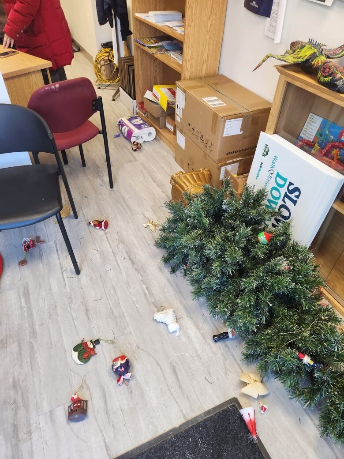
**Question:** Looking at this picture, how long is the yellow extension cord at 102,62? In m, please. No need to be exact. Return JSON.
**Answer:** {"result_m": 0.4}

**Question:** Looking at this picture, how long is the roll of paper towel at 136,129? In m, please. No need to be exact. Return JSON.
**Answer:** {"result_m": 0.3}

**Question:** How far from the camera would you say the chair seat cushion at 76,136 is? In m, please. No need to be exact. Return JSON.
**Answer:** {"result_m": 2.4}

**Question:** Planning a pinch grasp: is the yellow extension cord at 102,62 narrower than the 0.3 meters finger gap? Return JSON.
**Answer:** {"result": true}

